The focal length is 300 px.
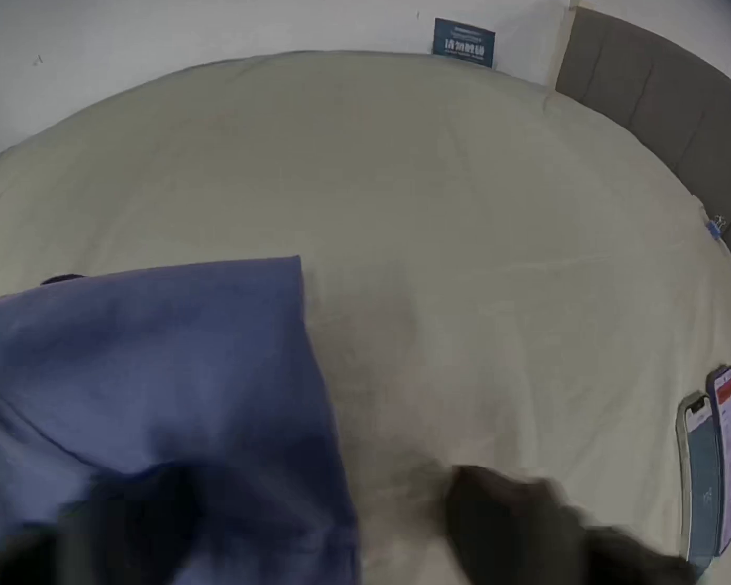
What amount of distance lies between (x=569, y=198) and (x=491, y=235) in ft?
0.395

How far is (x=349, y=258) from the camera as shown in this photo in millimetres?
152

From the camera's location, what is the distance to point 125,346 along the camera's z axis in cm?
8.5

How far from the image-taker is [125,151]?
0.776ft

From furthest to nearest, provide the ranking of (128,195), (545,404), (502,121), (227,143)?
1. (502,121)
2. (227,143)
3. (128,195)
4. (545,404)

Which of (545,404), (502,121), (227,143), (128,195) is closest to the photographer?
(545,404)

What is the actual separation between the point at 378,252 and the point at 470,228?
62 mm

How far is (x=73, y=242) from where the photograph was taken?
5.95 inches

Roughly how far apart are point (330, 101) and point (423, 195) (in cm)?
20.2

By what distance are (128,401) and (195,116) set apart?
34.7 centimetres

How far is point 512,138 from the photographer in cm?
27.6

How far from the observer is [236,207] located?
172 millimetres

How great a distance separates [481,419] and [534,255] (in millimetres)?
111

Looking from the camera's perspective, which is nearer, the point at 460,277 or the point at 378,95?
the point at 460,277

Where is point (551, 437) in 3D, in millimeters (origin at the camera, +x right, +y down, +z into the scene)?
(86, 60, 108)

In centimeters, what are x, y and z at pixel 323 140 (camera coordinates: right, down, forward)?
(-3.1, -12.8, 23.0)

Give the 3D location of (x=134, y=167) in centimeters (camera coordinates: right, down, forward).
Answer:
(-20.9, -12.7, 21.0)

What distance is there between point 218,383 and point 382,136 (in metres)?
0.237

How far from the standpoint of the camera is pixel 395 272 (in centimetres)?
15.0

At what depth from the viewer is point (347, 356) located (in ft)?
0.399

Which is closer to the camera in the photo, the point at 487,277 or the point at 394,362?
the point at 394,362

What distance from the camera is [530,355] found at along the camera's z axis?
130mm
